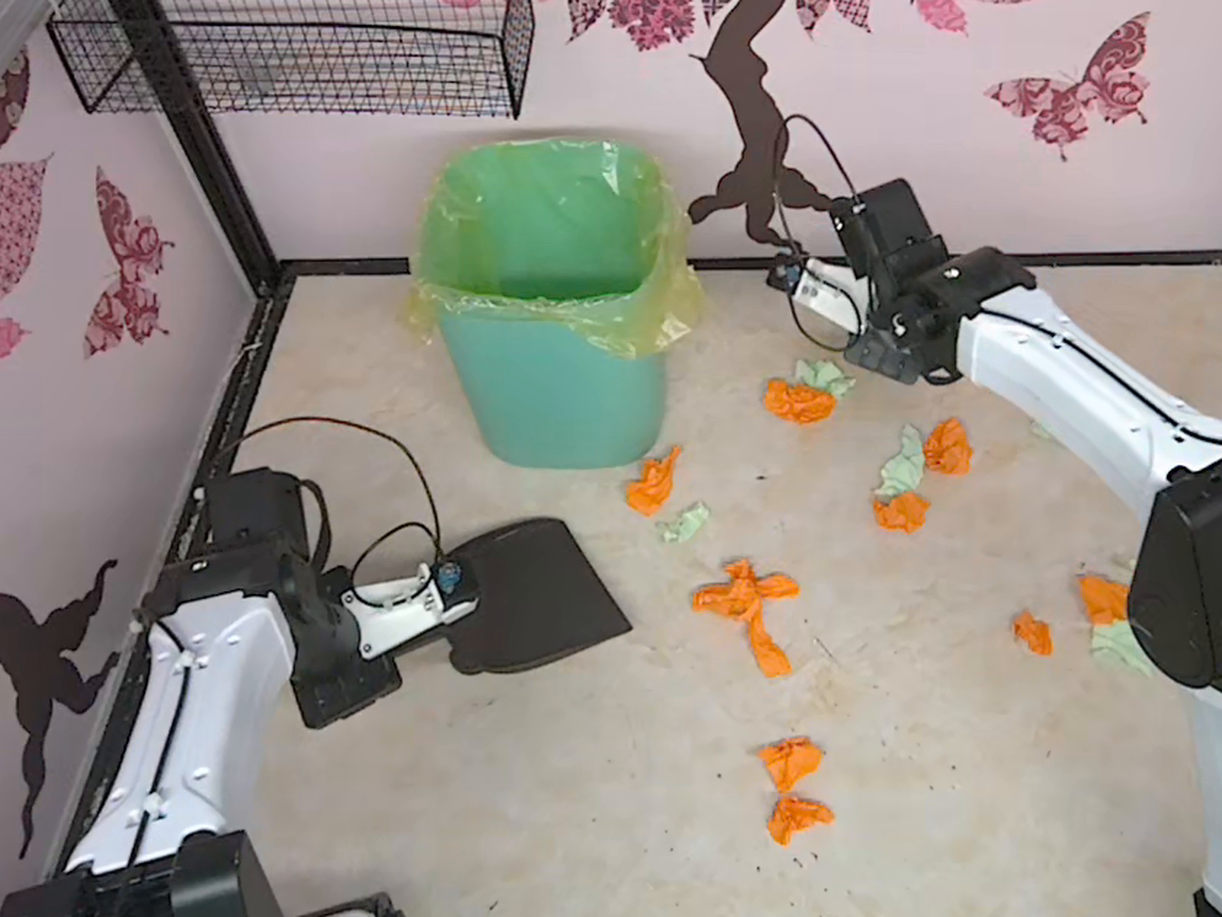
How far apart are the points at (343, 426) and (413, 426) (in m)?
0.36
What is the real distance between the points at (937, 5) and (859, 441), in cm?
44.2
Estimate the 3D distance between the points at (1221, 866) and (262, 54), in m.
1.08
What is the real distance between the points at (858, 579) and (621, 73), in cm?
55.8
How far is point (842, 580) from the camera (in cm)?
98.1
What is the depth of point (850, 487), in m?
1.04
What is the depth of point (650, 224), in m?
0.91
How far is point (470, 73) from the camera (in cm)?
85.6
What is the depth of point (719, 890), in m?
0.81
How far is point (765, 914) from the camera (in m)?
0.80
